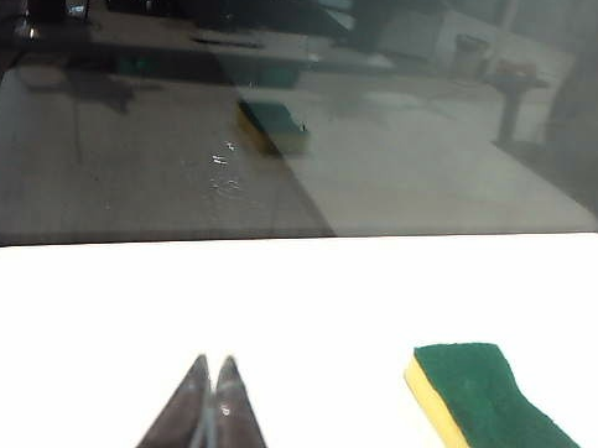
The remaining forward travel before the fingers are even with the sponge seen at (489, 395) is 7.1in.
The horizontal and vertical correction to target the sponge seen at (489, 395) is 5.9in to the right and 9.3in down.
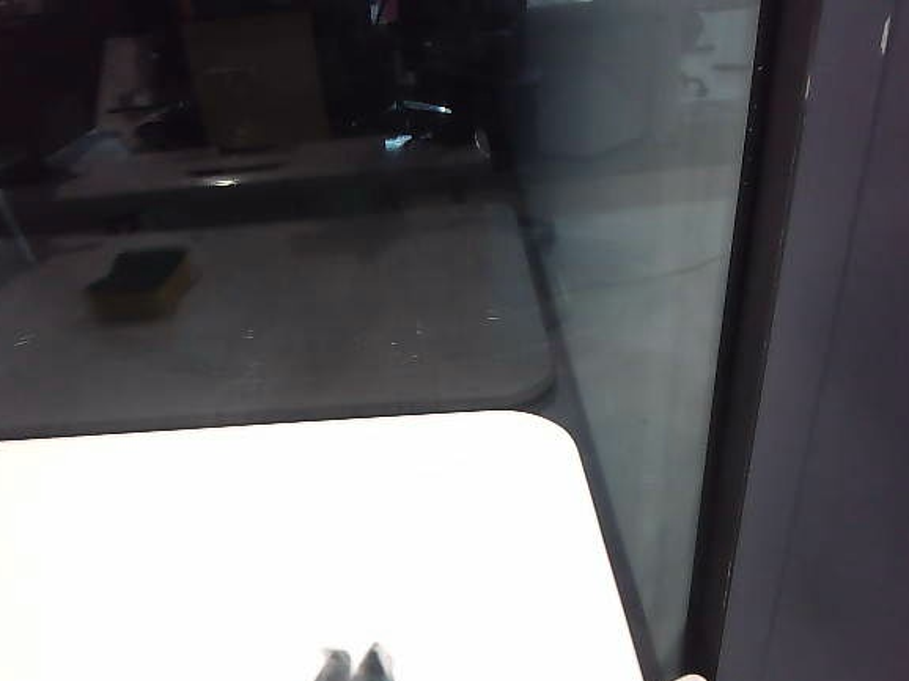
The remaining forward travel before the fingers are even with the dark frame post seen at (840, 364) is 11.8in.
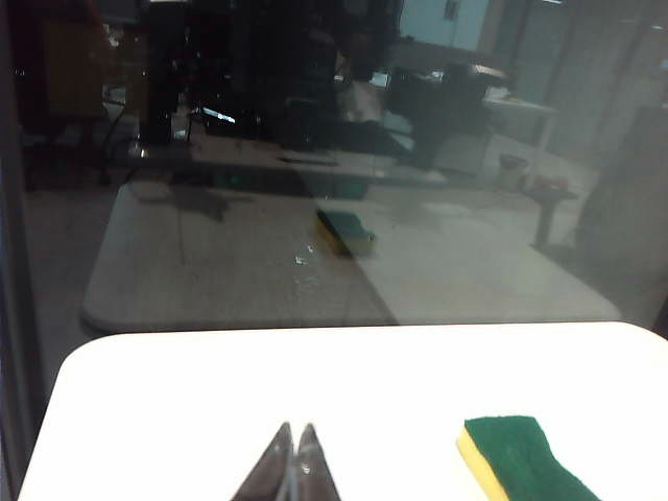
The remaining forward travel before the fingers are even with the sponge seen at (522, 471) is 6.6in.
